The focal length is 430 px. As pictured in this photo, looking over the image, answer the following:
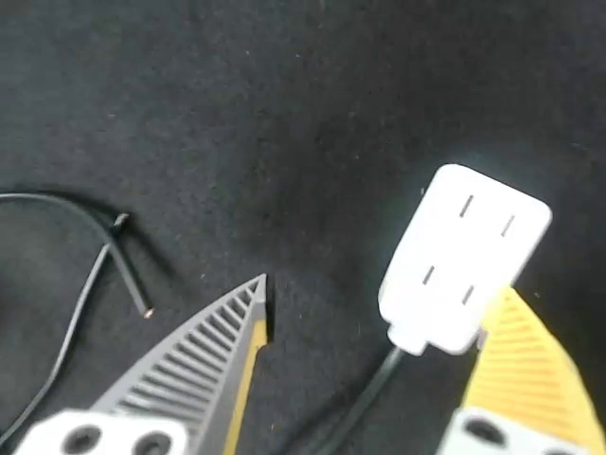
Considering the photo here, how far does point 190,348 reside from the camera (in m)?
0.10

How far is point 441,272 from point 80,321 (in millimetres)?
127

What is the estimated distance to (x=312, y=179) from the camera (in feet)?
0.47

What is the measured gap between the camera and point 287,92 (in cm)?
14.4

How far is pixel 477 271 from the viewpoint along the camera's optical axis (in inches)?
4.73

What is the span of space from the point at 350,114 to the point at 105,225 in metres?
0.10

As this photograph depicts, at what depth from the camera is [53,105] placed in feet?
0.51

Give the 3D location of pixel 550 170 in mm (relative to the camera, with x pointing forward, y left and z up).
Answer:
(135, -80, 16)

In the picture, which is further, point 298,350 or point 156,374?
point 298,350

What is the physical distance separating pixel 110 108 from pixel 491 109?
0.13 m

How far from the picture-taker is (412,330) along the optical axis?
0.13 m

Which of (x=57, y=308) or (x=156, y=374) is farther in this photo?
(x=57, y=308)

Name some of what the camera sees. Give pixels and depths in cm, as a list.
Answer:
- white outlet block [464, 256]: 12.1 cm

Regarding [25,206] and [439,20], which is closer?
[439,20]

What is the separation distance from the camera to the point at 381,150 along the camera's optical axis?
5.55 inches

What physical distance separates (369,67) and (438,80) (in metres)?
0.02

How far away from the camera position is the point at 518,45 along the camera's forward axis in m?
0.13

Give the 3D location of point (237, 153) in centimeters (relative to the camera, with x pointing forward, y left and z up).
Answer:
(14.8, 1.9, 2.4)
